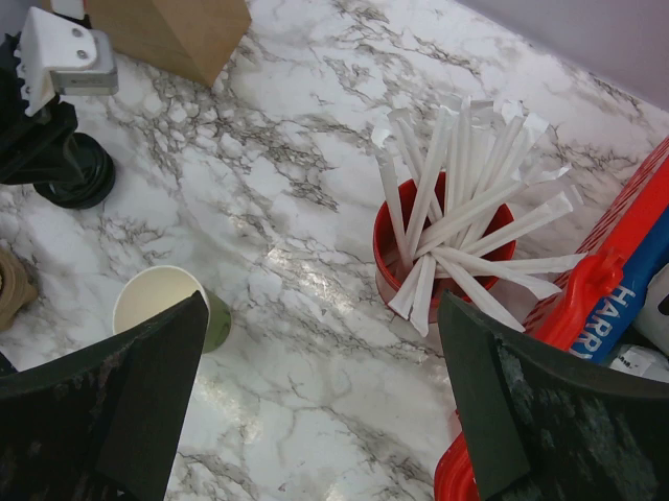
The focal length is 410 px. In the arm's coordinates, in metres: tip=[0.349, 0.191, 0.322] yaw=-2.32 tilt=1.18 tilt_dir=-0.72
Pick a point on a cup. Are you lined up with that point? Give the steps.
Cup: pixel (159, 287)
Spot straight below the gripper: (357, 355)
Offset right in the image ≈ -0.178 m
Offset up in the image ≈ 0.060 m
Image right, in the arm's axes = (cos(yaw), sin(yaw)) = (cos(-2.32), sin(-2.32)) = (-0.681, -0.732)
Image up, in the arm's axes = (-sin(yaw), cos(yaw)) = (0.732, -0.681)
Move = offset right · image right + offset up · image up = -0.178 · (-0.681, -0.732) + 0.060 · (0.732, -0.681) = (0.165, 0.089) m
New position = tip + move = (0.349, 0.191) + (0.165, 0.089) = (0.514, 0.280) m
Length of the move = √(0.165² + 0.089²) = 0.187 m
Lined up (within 0.02 m)? 0.187 ≥ 0.02, so no
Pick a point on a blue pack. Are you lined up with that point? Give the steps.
Blue pack: pixel (617, 310)
Spot straight below the gripper: (357, 355)
Offset right in the image ≈ 0.170 m
Offset up in the image ≈ 0.013 m
Image right, in the arm's axes = (cos(yaw), sin(yaw)) = (cos(-2.32), sin(-2.32)) = (-0.681, -0.732)
Image up, in the arm's axes = (-sin(yaw), cos(yaw)) = (0.732, -0.681)
Move = offset right · image right + offset up · image up = 0.170 · (-0.681, -0.732) + 0.013 · (0.732, -0.681) = (-0.106, -0.133) m
New position = tip + move = (0.349, 0.191) + (-0.106, -0.133) = (0.243, 0.058) m
Length of the move = √((-0.106)² + (-0.133)²) = 0.170 m
Lined up (within 0.02 m)? 0.170 ≥ 0.02, so no
